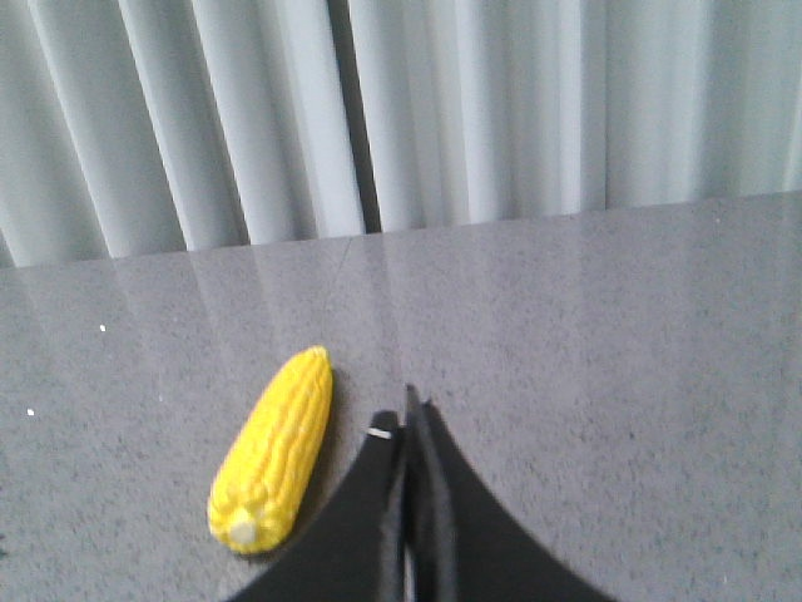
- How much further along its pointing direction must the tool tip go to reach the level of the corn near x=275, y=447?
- Close to 7.6 in.
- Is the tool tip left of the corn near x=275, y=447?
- no
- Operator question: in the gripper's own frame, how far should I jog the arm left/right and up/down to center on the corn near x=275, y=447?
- Shift 2.9 in left and 5.3 in down.
